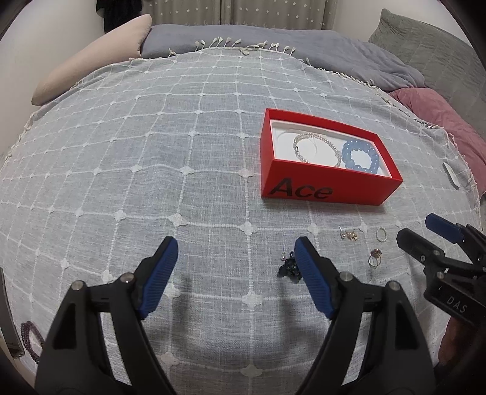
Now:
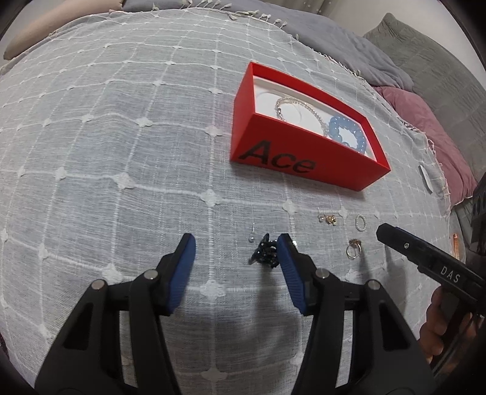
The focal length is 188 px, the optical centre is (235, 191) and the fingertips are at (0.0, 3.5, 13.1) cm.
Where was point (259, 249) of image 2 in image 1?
[289, 266]
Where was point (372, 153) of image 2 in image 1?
[386, 168]
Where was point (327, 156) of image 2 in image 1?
[342, 181]
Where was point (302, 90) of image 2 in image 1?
[315, 124]
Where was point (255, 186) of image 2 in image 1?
[284, 215]
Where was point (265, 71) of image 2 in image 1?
[280, 114]
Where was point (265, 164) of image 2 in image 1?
[291, 195]
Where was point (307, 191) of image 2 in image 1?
[329, 214]
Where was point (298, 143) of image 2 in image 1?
[314, 176]
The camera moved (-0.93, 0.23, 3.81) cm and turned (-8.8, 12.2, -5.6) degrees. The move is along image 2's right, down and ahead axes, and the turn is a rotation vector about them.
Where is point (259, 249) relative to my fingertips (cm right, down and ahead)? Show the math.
In image 1: (289, 266)
Lens distortion: too large to triangulate
Estimated depth ≈ 13.2 cm
Right of the camera ≈ 1.8 cm
Down from the camera ≈ 4.3 cm
Offset = (right, down, depth) − fingertips = (1.8, 4.3, 13.2) − (0.0, 3.5, 13.1) = (1.8, 0.8, 0.1) cm
Between the fingers? yes
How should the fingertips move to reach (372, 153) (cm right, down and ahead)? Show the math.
In image 1: (386, 168)
Lens distortion: too large to triangulate
Estimated depth ≈ 18.4 cm
Right of the camera ≈ 17.1 cm
Down from the camera ≈ -4.8 cm
Offset = (right, down, depth) − fingertips = (17.1, -4.8, 18.4) − (0.0, 3.5, 13.1) = (17.1, -8.3, 5.3) cm
Between the fingers? no
